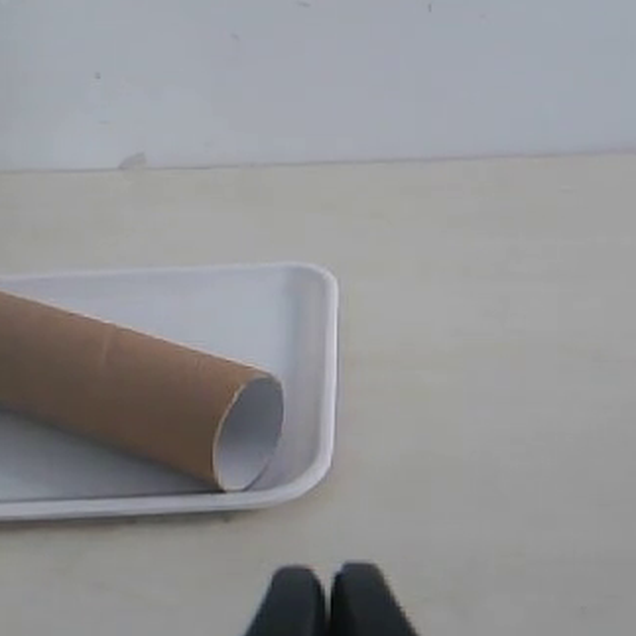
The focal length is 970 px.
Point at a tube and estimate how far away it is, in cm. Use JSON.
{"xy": [42, 365], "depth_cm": 41.3}
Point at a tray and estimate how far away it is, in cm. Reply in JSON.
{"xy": [0, 469], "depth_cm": 42.7}
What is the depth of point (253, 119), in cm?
67.5
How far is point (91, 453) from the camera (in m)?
0.430
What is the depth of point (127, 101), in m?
0.678
